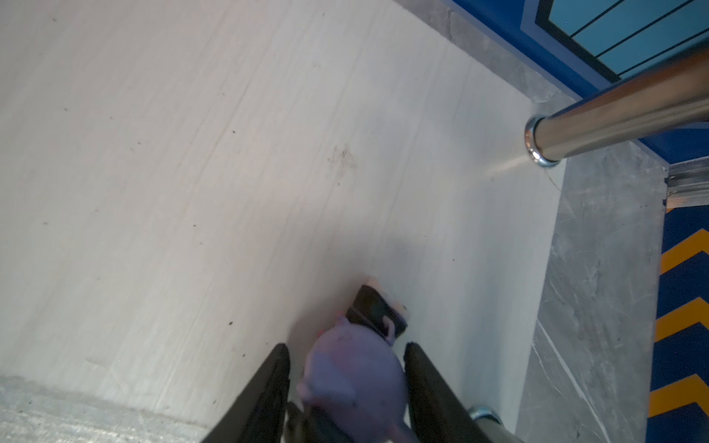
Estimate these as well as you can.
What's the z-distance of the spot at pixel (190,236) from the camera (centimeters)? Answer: The depth is 9.4 cm.
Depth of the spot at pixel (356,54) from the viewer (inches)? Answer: It's roughly 4.8 in from the lens.
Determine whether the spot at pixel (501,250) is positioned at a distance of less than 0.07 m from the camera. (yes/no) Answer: no
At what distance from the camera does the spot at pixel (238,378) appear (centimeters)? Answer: About 9.4 cm from the camera.
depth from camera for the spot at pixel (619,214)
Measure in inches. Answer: Maybe 10.5 in.
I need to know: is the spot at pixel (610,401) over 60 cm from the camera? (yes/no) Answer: no
